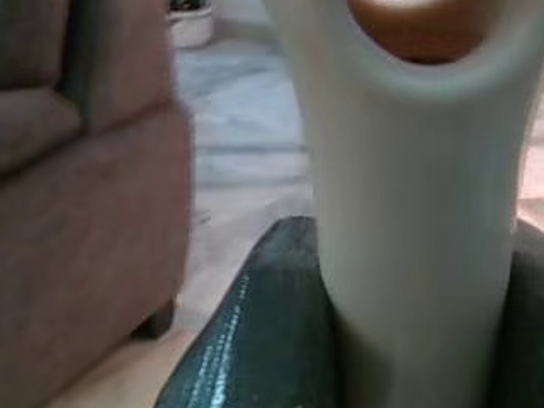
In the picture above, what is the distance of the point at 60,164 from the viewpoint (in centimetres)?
96.6

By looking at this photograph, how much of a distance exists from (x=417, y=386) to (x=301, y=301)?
0.053 ft

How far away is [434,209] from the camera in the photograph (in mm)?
62

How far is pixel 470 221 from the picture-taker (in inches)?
2.48

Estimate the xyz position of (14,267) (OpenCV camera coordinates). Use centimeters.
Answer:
(-32.7, 8.2, 93.6)

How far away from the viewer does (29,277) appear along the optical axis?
96.0 centimetres

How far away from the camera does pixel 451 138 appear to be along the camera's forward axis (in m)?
0.059

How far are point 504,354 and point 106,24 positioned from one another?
981 millimetres

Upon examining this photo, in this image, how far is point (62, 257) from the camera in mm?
999

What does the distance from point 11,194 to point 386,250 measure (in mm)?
914

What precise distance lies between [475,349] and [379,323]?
1.2 centimetres

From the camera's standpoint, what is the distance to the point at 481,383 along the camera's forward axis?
0.249 ft

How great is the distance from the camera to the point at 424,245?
63 mm

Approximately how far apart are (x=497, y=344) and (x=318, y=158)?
3.0 cm

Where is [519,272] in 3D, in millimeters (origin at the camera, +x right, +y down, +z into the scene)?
(28, 8, 75)

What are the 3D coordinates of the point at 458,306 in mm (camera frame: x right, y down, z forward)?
(19, 10, 68)

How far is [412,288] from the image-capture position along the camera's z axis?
0.216ft
